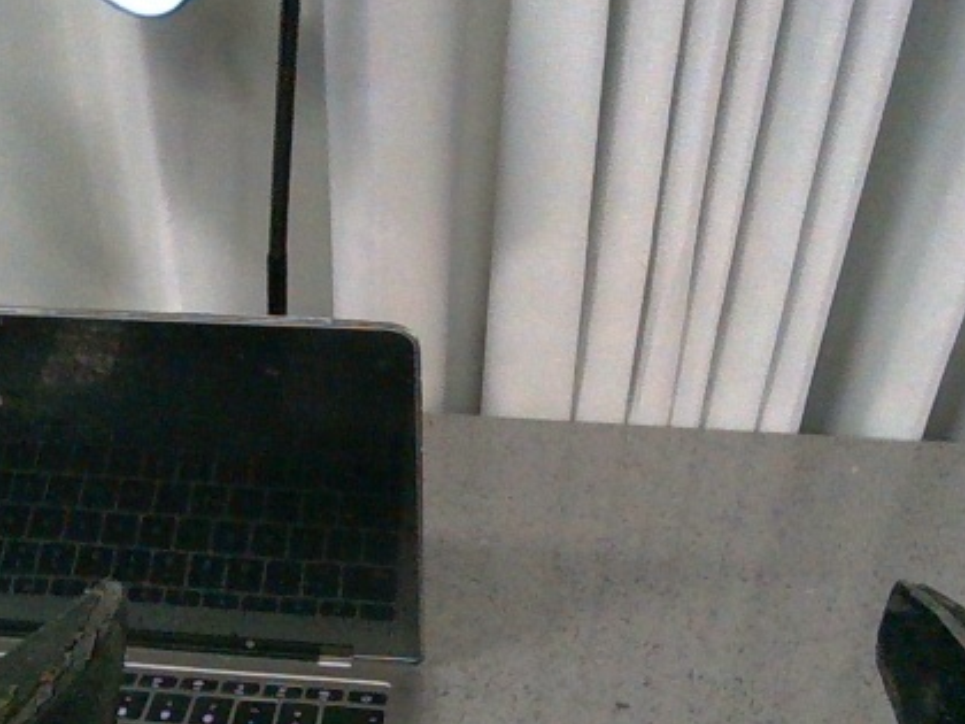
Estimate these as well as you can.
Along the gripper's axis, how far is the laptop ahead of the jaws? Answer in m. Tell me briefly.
0.219m from the fingertips.
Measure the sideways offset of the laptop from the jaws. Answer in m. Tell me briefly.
0.079m left, roughly.
